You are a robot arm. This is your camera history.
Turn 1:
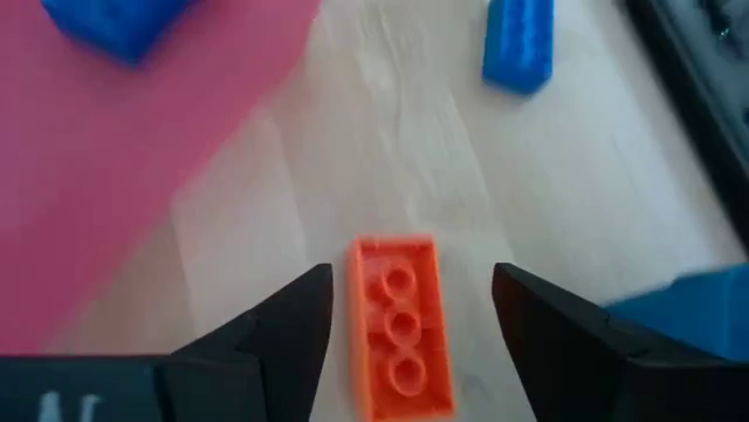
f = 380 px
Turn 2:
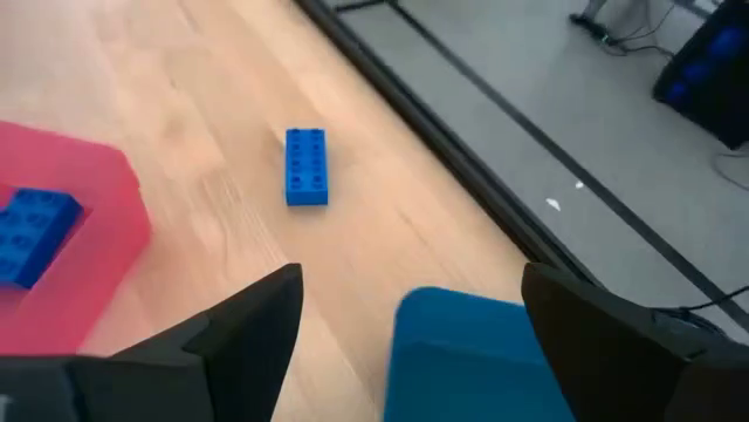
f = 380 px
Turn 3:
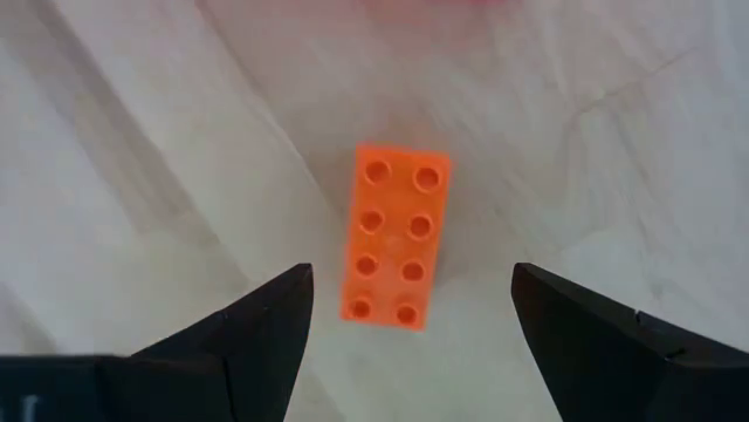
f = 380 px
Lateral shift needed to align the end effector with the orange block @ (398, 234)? 0.003 m to the left
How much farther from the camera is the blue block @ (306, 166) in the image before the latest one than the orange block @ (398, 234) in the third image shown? 0.161 m
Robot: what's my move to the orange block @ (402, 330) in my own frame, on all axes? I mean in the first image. 0.001 m to the left, then 0.032 m down, then 0.018 m forward
